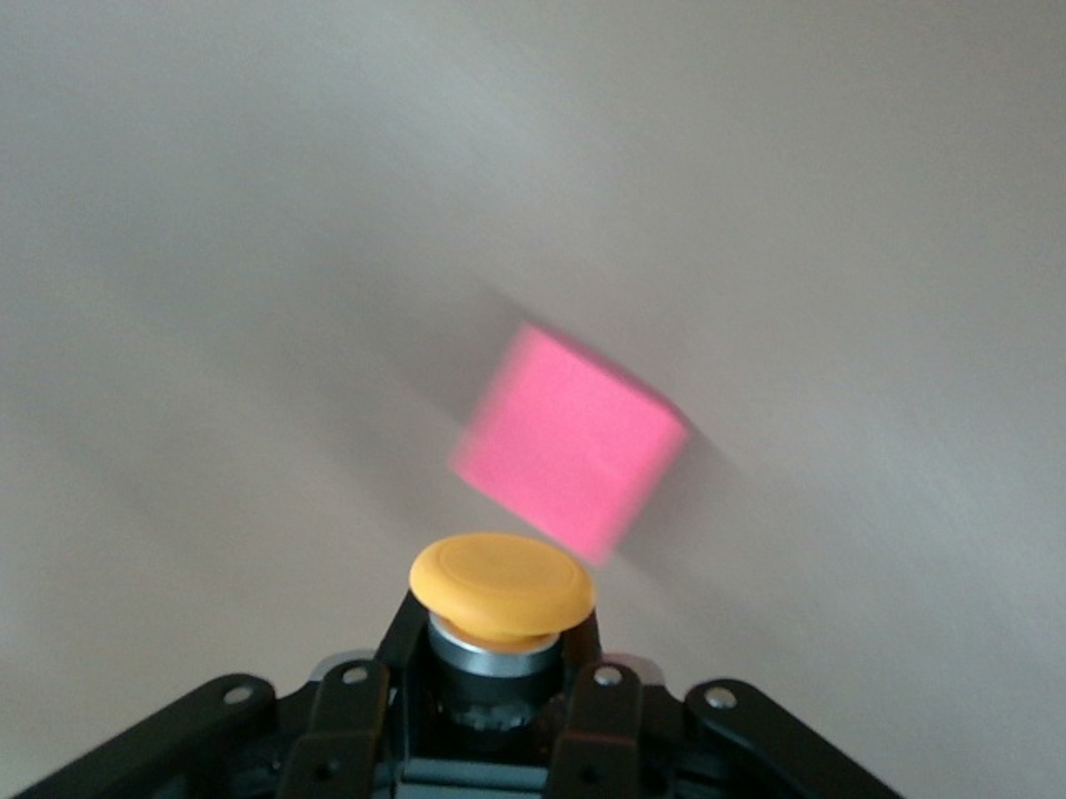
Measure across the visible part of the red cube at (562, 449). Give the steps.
Real span ≈ 5.9 cm
Opposite edges: (520, 516), (612, 371)
Apparent span = sqrt((612 - 520)^2 + (516 - 371)^2) = 172 px
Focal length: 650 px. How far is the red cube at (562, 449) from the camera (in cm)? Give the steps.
Distance from the camera = focal length * real span / apparent span = 650 * 5.9 / 172 = 22.3 cm
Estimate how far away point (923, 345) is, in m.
0.25
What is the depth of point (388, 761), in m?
0.11
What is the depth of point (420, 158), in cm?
27.8
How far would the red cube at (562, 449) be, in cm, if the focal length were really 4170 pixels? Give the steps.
Distance from the camera = focal length * real span / apparent span = 4170 * 5.9 / 172 = 143.0 cm
